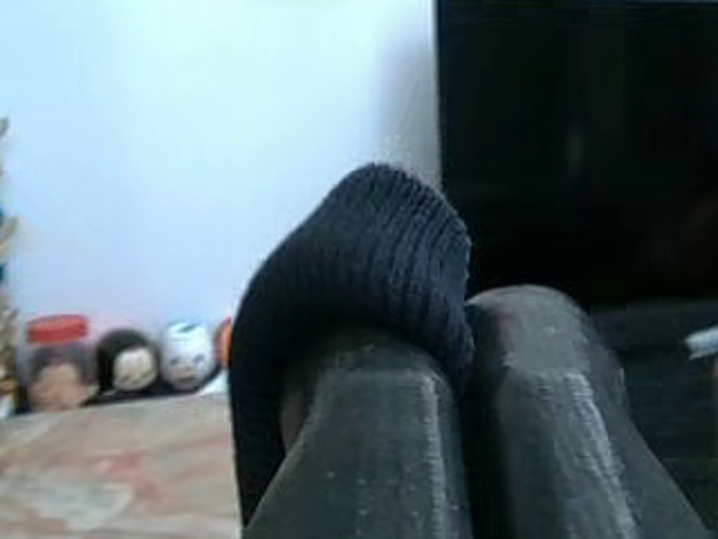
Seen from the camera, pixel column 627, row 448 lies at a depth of 7 cm.
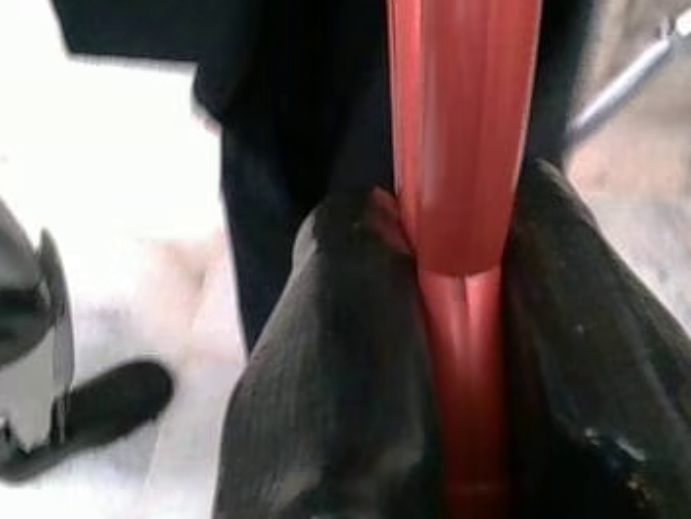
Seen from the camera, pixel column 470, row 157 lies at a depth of 6 cm.
